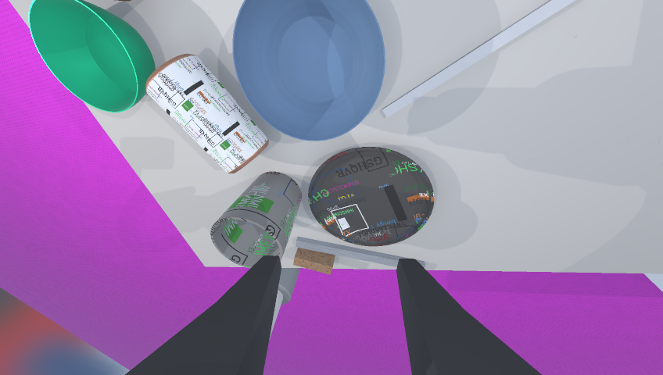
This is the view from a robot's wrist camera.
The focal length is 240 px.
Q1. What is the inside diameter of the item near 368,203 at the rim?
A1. 16.6 centimetres

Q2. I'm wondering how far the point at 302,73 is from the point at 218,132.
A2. 11.0 centimetres

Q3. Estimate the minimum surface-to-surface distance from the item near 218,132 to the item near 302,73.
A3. 2.8 centimetres

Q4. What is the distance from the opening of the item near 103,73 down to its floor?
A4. 4.2 centimetres

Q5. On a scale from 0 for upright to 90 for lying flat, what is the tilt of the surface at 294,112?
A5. 41 deg

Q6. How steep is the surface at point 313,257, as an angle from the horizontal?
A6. 89 deg

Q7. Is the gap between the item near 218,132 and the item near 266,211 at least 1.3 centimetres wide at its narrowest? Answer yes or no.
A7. Yes

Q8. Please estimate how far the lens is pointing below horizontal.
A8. 54 deg

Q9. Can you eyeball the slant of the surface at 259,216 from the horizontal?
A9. 88 deg

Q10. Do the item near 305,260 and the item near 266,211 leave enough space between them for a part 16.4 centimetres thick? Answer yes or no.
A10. No

